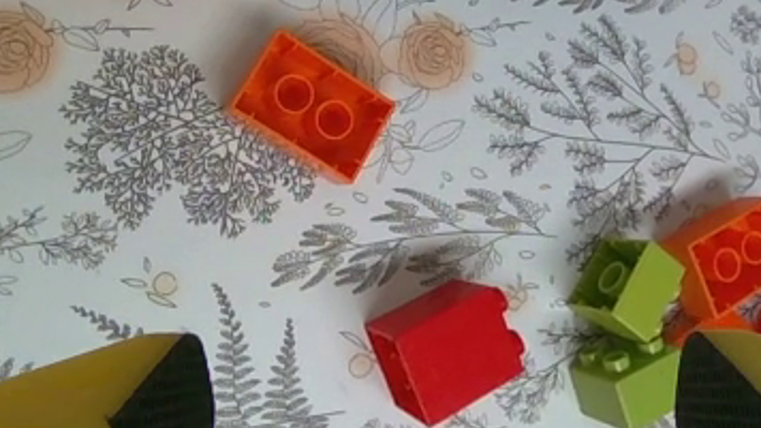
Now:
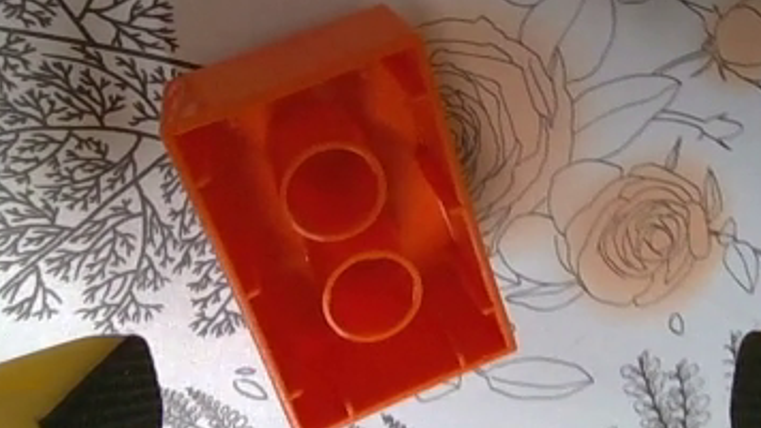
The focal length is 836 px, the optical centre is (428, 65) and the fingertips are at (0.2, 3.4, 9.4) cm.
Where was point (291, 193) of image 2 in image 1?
[280, 100]
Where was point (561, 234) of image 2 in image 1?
[399, 74]
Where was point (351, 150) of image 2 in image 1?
[291, 80]
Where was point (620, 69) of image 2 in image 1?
[368, 2]
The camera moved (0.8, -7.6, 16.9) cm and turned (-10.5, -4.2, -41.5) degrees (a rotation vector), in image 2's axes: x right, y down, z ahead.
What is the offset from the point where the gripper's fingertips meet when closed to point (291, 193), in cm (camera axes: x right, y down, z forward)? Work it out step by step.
In image 1: (280, 100)
Lens distortion: small
Corrected for the turn = (280, 100) rotated by (10.5, 4.2, 41.5) degrees = (403, -128)
Disparity in y = -128 − 193 = -321 px
Pixels from centre = -128 − 65 = -193 px
Depth = (focal length × move down − pixels from centre × move ahead) / disparity = (836 × (-7.6) − (-193) × 16.9) / (-321) = (-6353.6 − (-3261.7)) / (-321) = -3091.9 / (-321) = 9.6 cm
Right of the camera = (x − centre x) × depth / focal length = (291 − 428) × 9.6 / 836 = -1.6 cm
Down from the camera = (y − centre y) × depth / focal length = (193 − 65) × 9.6 / 836 = 1.5 cm
Offset = (right, down, depth) − fingertips = (-1.6, 1.5, 9.6) − (0.2, 3.4, 9.4) = (-1.8, -1.9, 0.2) cm
Would closing now pinch that exact spot? maybe
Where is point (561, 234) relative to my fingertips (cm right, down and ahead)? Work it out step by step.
In image 1: (399, 74)
Lens distortion: small
Corrected for the turn = (399, 74) rotated by (10.5, 4.2, 41.5) degrees = (510, -68)
Disparity in y = -68 − 234 = -302 px
Pixels from centre = -68 − 65 = -133 px
Depth = (focal length × move down − pixels from centre × move ahead) / disparity = (836 × (-7.6) − (-133) × 16.9) / (-302) = (-6353.6 − (-2247.7)) / (-302) = -4105.9 / (-302) = 13.6 cm
Right of the camera = (x − centre x) × depth / focal length = (561 − 428) × 13.6 / 836 = 2.2 cm
Down from the camera = (y − centre y) × depth / focal length = (234 − 65) × 13.6 / 836 = 2.7 cm
Offset = (right, down, depth) − fingertips = (2.2, 2.7, 13.6) − (0.2, 3.4, 9.4) = (2.0, -0.7, 4.2) cm
Would closing now pinch that exact spot? no
